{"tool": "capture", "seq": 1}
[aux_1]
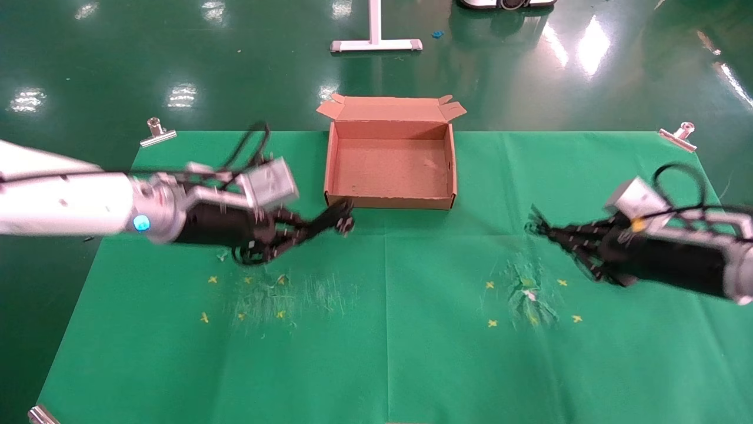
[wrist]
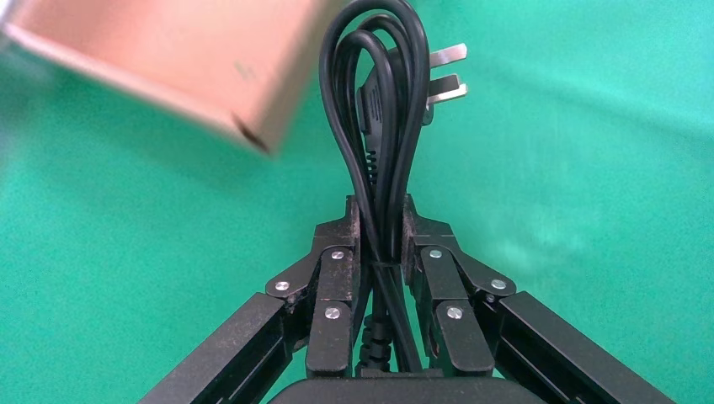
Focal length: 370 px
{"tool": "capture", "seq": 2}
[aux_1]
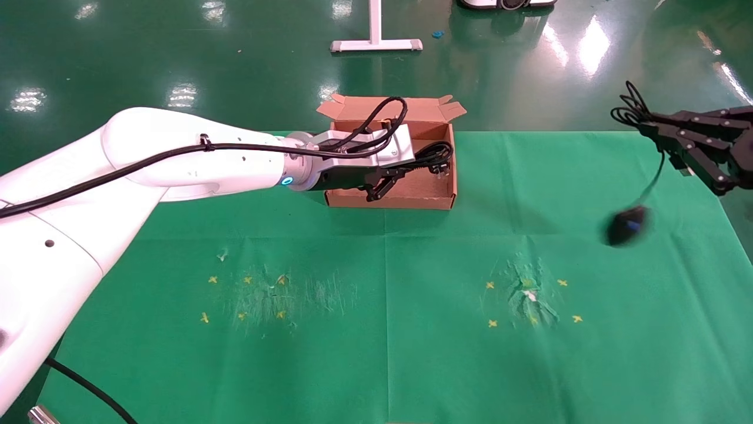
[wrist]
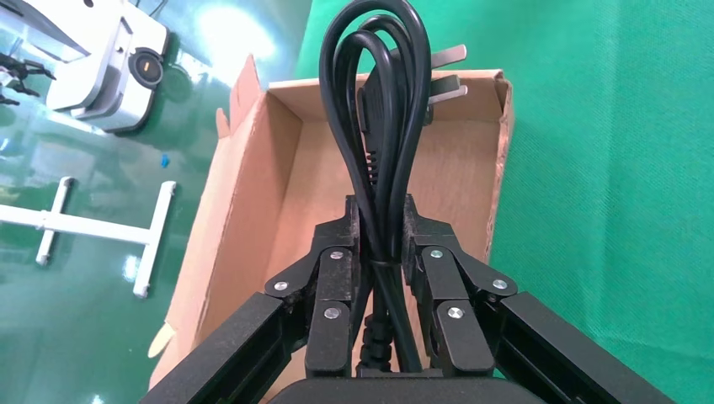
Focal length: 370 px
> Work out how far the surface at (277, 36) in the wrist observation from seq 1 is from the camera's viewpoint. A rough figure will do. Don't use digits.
Two hundred seventy-six millimetres
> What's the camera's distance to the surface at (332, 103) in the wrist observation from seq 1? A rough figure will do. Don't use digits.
One hundred forty millimetres
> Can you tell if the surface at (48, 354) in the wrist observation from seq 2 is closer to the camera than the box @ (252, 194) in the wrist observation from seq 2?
No
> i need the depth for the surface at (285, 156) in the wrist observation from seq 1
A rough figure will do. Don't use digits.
Two hundred seventy-six millimetres
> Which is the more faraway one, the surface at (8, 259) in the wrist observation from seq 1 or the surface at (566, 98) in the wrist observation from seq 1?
The surface at (8, 259) in the wrist observation from seq 1
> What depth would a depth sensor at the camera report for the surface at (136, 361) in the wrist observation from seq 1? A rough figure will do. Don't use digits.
Two hundred seventy-two millimetres
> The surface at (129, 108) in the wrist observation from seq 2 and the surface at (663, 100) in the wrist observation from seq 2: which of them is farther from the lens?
The surface at (129, 108) in the wrist observation from seq 2
